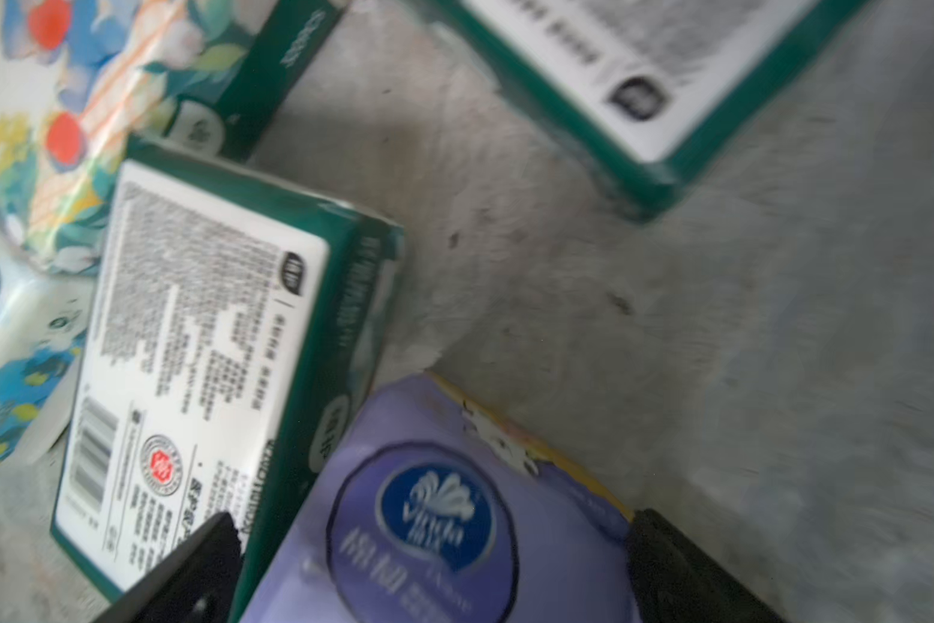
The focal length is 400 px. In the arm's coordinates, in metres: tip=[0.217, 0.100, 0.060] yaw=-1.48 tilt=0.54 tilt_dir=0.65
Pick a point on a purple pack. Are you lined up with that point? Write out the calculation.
Purple pack: at (430, 541)
Spot straight below the gripper: (426, 535)
Error right in the picture ≈ 0.002 m
Error up in the picture ≈ 0.000 m
Picture right, in the arm's axes = (cos(yaw), sin(yaw)) = (cos(-1.48), sin(-1.48)) = (0.091, -0.996)
Picture up, in the arm's axes = (-sin(yaw), cos(yaw)) = (0.996, 0.091)
Move = error right × picture right + error up × picture up = 0.002 × (0.091, -0.996) + 0.000 × (0.996, 0.091) = (0.000, -0.002) m
Target = tip + move = (0.217, 0.100) + (0.000, -0.002) = (0.217, 0.098) m
Length of the move = √(0.000² + (-0.002)²) = 0.002 m
Lined up (within 0.02 m)? 0.002 < 0.02, so yes
